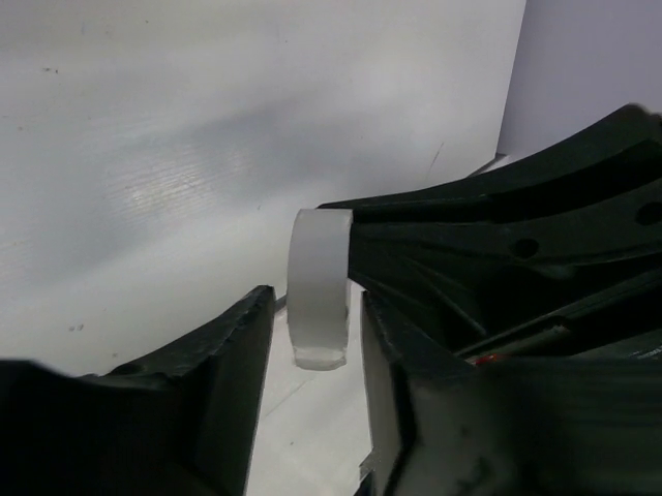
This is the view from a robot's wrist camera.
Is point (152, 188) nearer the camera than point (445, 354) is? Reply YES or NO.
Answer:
NO
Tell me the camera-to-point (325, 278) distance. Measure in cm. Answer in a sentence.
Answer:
Point (325, 278) appears at a camera distance of 13.4cm.
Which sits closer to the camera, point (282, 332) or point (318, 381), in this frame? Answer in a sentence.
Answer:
Between point (282, 332) and point (318, 381), the one closer to the camera is point (282, 332).
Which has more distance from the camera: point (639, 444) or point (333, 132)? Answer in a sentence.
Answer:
Measured from the camera, the farther of point (333, 132) and point (639, 444) is point (333, 132).
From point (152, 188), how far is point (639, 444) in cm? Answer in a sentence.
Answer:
distance from point (152, 188) to point (639, 444) is roughly 29.1cm
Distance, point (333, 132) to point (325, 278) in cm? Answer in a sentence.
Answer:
The distance separating point (333, 132) and point (325, 278) is roughly 28.9cm.
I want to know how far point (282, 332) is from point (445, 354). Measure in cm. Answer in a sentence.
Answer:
Going straight from point (282, 332) to point (445, 354) covers 37.2cm.
